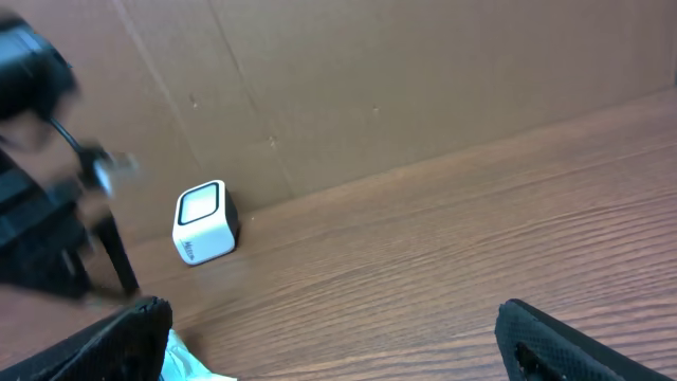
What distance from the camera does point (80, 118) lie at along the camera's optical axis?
24.48 inches

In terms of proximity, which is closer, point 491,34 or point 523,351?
point 523,351

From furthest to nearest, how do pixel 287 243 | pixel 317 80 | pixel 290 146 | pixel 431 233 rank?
1. pixel 290 146
2. pixel 317 80
3. pixel 287 243
4. pixel 431 233

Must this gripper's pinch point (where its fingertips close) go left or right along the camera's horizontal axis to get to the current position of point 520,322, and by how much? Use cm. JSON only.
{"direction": "right", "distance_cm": 4.5}

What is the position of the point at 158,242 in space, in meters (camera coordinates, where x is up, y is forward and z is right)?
(-0.109, 0.691, -0.358)

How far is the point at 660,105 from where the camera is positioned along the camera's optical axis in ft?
1.68

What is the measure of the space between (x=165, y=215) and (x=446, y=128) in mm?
576

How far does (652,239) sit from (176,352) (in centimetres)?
46.1

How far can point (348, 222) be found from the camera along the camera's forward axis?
51.2 centimetres

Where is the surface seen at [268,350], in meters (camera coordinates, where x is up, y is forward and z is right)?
(-0.162, 0.342, -0.067)

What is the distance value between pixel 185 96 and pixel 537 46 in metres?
0.58

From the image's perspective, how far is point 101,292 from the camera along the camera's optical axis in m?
0.29

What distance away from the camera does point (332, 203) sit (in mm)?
588

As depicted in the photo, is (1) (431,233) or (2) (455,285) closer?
(2) (455,285)

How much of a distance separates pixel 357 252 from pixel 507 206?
0.635ft

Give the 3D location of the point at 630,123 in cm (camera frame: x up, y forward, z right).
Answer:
(9.6, 49.7, 43.3)

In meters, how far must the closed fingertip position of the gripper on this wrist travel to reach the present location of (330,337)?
0.26

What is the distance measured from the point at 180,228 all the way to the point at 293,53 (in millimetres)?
332

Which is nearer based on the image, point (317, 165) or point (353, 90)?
point (353, 90)

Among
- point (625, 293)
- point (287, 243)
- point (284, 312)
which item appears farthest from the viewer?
point (287, 243)

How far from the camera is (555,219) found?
0.37 metres

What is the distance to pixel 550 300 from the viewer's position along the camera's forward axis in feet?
0.94

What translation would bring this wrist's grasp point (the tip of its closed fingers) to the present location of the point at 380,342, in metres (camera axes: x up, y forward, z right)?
(-0.103, 0.212, 0.040)

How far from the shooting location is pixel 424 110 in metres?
0.58

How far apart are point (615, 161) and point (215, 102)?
0.60m

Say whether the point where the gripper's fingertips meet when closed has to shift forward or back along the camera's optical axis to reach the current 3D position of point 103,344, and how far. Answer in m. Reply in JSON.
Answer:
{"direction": "back", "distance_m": 0.026}

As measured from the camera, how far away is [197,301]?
461 mm
